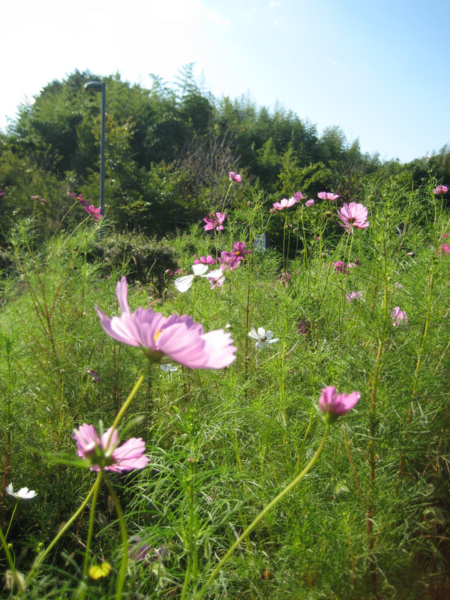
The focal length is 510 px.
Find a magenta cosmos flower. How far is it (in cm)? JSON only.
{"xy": [169, 335], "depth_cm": 25.6}
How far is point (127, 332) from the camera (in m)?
0.271
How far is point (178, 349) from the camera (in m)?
0.257
